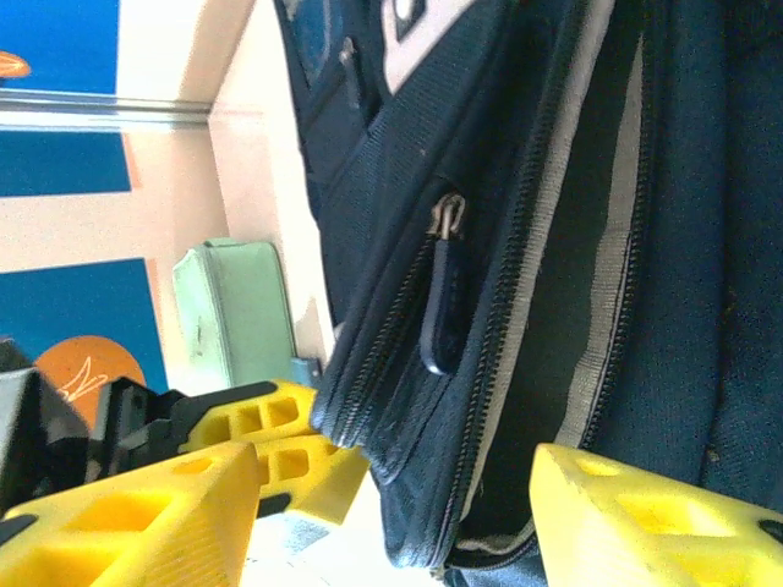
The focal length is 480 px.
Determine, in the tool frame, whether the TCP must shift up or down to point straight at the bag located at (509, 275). up
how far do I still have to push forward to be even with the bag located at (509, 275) 3.3cm
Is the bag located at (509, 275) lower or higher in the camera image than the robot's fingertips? higher
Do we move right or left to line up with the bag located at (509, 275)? right
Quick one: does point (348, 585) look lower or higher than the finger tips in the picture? lower
